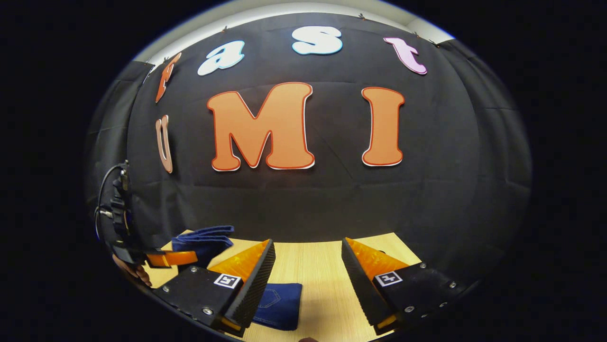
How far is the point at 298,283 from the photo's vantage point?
12.84 inches

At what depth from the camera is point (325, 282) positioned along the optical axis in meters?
0.327

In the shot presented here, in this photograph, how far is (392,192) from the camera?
1.456 ft

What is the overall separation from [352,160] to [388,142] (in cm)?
14.1

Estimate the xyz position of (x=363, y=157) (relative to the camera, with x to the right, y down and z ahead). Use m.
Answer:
(0.178, -0.084, 0.397)

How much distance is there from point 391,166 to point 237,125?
506mm

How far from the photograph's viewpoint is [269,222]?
1.662 feet

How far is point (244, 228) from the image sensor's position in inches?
20.73

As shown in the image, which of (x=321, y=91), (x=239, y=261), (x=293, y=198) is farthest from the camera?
(x=293, y=198)

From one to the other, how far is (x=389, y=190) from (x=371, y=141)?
20.7cm

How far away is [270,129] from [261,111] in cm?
7.3

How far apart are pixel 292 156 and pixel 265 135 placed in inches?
4.20

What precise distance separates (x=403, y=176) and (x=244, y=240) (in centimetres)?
71.8

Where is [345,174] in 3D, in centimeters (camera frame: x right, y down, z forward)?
(12.6, -2.7, 42.3)

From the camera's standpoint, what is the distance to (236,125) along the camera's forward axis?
0.362 meters

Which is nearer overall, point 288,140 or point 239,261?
point 239,261

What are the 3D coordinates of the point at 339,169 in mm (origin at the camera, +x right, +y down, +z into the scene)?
(106, -42, 418)

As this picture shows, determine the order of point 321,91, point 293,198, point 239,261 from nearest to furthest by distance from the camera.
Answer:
1. point 239,261
2. point 321,91
3. point 293,198

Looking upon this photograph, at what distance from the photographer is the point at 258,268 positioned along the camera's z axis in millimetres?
82

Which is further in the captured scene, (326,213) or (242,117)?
(326,213)

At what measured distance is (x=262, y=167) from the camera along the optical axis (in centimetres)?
41.9

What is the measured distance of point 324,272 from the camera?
1.246ft
